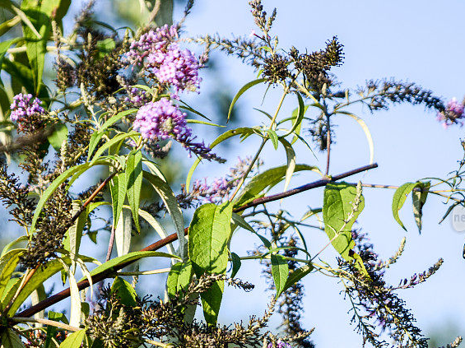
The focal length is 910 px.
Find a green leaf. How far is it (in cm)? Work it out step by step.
Location: (211, 251)
Edge pixels: (210, 203), (210, 324)
Apparent size = 324 − 203 = 121 px
Real size ≈ 10.2 cm
Depth = focal length × real size ÷ apparent size = 910 × 10.2 ÷ 121 = 76.7 cm
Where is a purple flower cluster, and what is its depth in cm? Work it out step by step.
Location: (166, 58)
Edge pixels: (139, 38), (199, 84)
Apparent size = √((199 − 139)² + (84 − 38)²) = 76 px
Real size ≈ 6.5 cm
Depth = focal length × real size ÷ apparent size = 910 × 6.5 ÷ 76 = 77.8 cm
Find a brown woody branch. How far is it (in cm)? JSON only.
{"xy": [169, 239], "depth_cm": 81.4}
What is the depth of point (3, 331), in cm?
77.5
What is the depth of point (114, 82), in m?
0.882
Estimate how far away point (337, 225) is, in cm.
81.7
